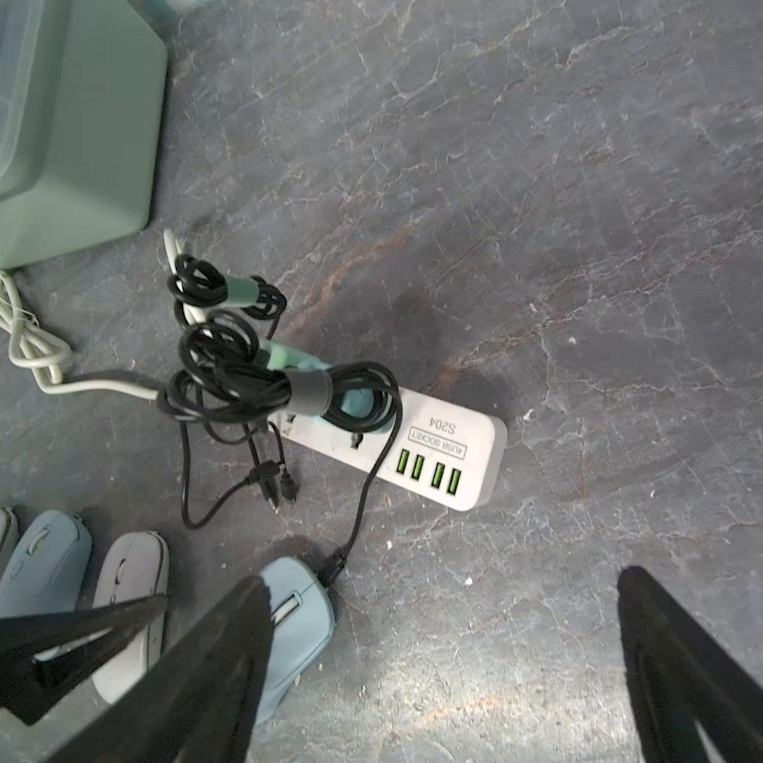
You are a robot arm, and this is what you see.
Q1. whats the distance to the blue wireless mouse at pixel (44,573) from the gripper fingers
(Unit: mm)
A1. roughly 397 mm

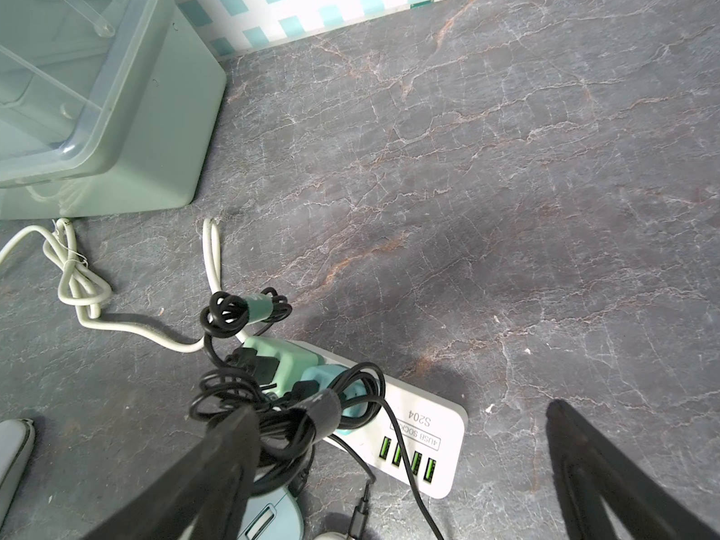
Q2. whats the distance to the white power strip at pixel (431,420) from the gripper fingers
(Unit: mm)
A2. roughly 119 mm

